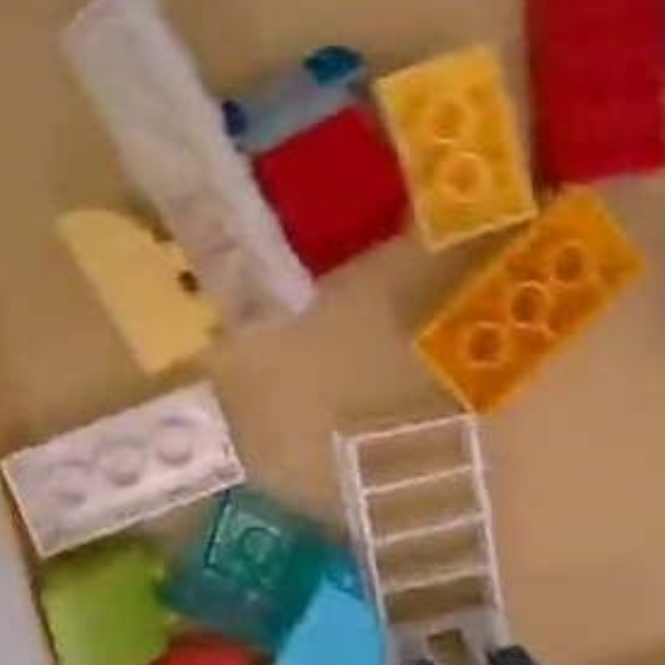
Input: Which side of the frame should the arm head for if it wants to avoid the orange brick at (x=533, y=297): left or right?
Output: left
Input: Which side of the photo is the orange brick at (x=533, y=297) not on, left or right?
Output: left
